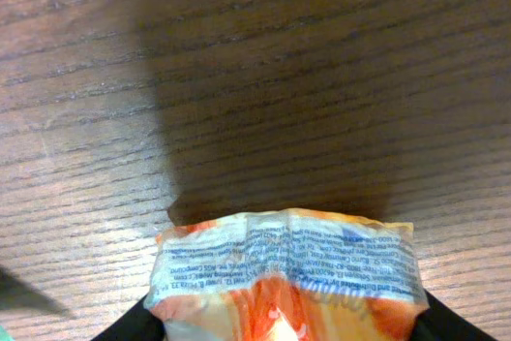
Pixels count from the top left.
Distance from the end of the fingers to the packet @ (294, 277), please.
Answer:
3.2cm
